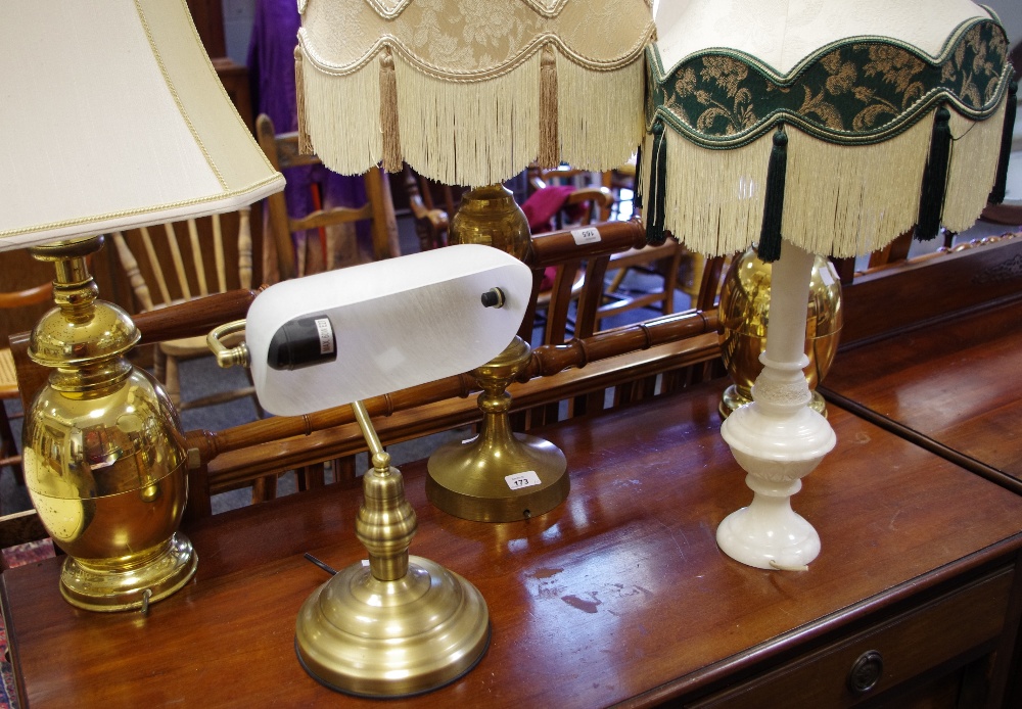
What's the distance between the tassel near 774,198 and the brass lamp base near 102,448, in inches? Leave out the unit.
25.7

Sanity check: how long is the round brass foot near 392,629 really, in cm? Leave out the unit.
17.8

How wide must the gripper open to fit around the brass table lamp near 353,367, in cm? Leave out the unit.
21.4

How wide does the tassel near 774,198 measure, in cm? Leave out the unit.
1.6

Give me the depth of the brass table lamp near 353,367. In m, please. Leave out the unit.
1.203

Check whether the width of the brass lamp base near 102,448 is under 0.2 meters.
yes

